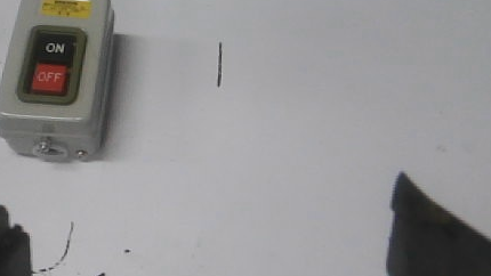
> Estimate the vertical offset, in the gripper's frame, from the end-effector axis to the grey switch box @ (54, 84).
3.9 cm down
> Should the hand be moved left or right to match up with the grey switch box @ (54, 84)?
Left
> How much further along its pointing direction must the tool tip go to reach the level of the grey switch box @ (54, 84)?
Roughly 20.0 cm
